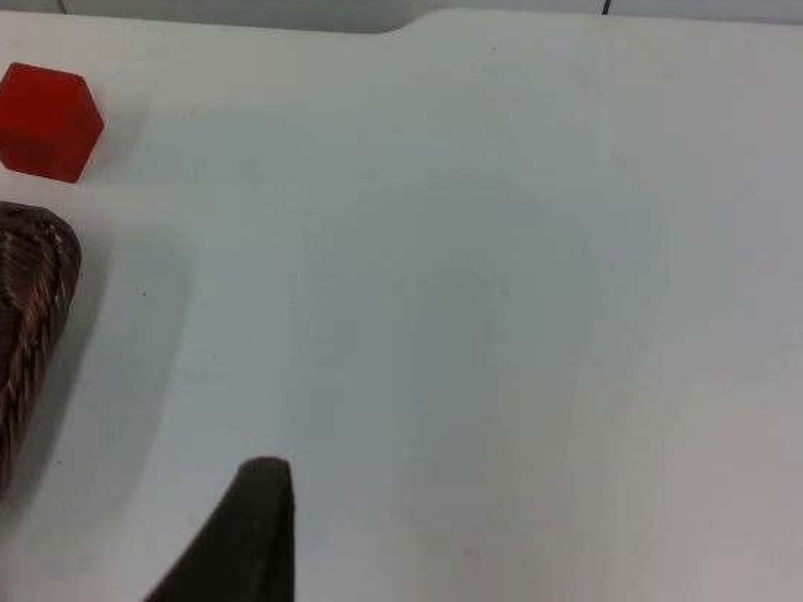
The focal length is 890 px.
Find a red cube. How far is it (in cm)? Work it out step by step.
Pixel: (41, 121)
Edges: (18, 170), (68, 72)
Size in pixels = √((68 − 18)² + (170 − 72)²) = 110 px
Physical size ≈ 7.1 cm
Depth = focal length × physical size ÷ size in pixels = 890 × 7.1 ÷ 110 = 57.4 cm
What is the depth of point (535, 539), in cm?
44.8
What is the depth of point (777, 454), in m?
0.464
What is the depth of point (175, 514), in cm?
46.4
